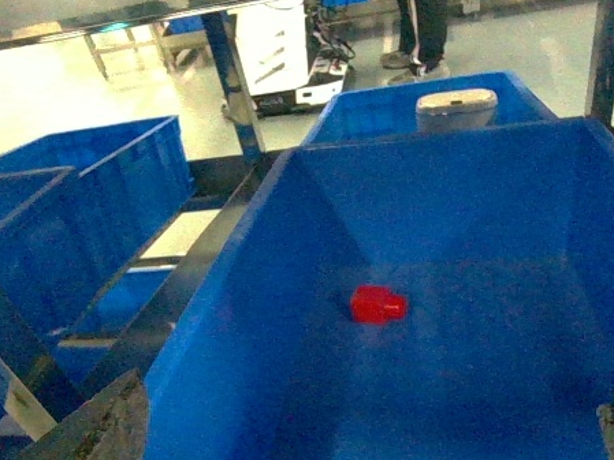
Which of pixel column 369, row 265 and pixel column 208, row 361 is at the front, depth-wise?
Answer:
pixel column 208, row 361
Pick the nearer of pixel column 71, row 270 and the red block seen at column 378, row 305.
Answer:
the red block seen at column 378, row 305
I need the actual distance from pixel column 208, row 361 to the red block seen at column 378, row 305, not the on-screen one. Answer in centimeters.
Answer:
approximately 28.1 cm
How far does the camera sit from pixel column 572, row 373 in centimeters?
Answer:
approximately 50.0 cm
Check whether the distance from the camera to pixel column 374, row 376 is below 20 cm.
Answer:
no
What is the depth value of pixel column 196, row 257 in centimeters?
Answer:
approximately 75.4 cm
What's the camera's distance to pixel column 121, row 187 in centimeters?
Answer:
approximately 91.1 cm
